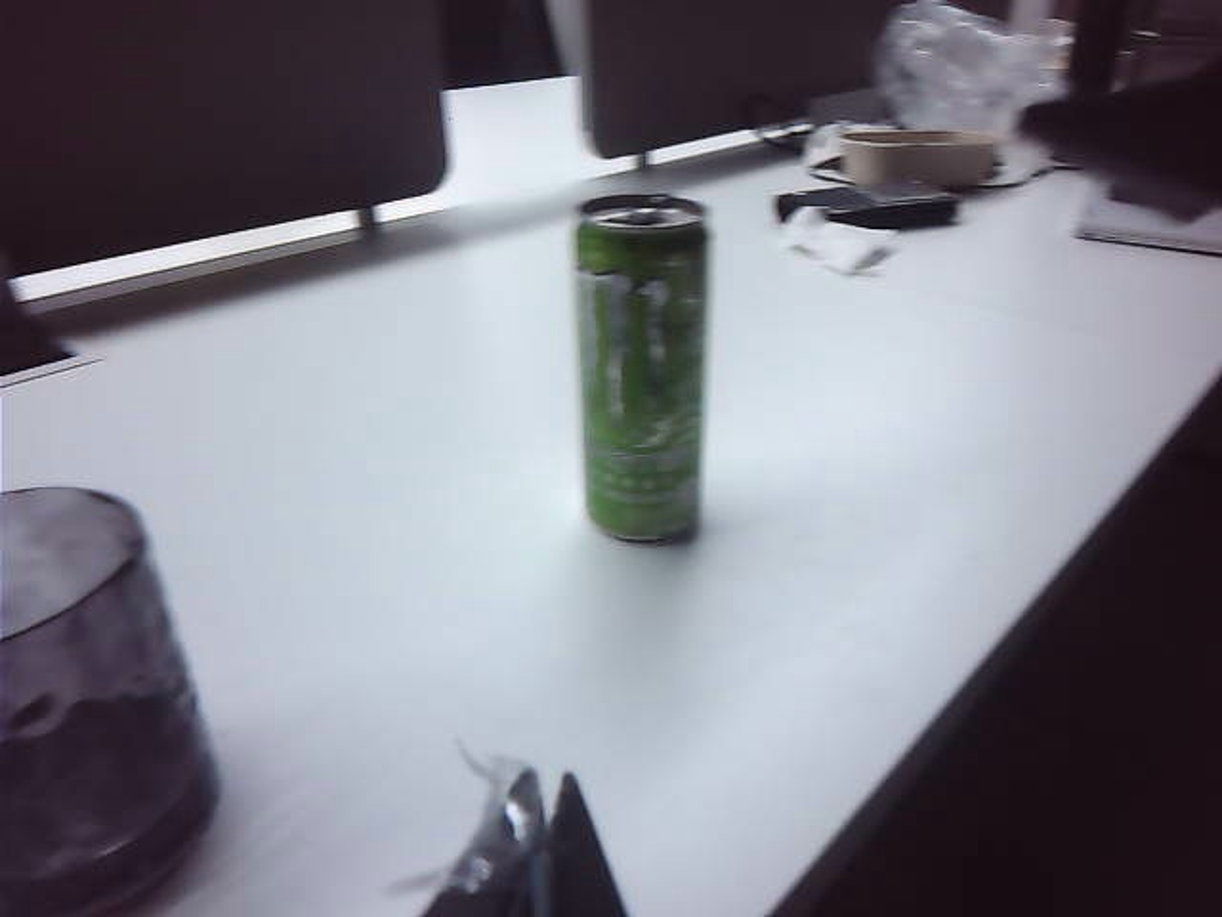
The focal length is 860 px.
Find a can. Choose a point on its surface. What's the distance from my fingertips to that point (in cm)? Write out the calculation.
Where the fingertips would meet: pixel (542, 808), depth ≈ 9.5 cm
Can: pixel (642, 243), depth ≈ 32.9 cm
Forward = object depth - fingertip depth = 32.9 - 9.5 = 23.4 cm
Right of the fingertips ≈ 1.5 cm
Down from the fingertips ≈ -12.1 cm
Distance = √(forward² + right² + down²) = √(23.4² + 1.5² + (-12.1)²) = 26.4 cm
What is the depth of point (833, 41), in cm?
118.8
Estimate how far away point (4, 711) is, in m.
0.20
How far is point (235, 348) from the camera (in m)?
0.59
